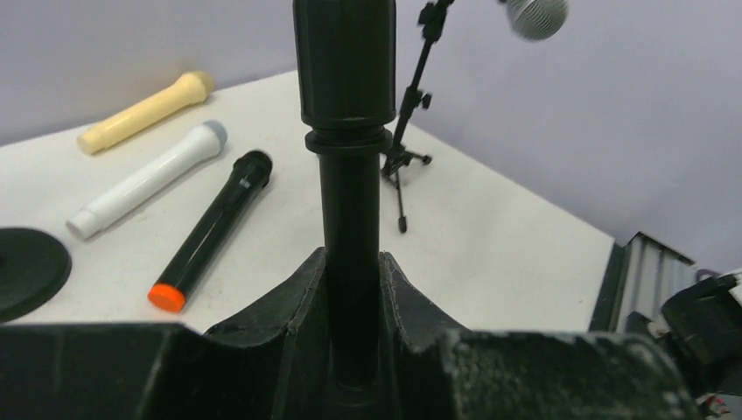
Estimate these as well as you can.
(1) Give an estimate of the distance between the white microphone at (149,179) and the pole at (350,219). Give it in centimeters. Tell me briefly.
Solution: The distance of the white microphone at (149,179) from the pole at (350,219) is about 44cm.
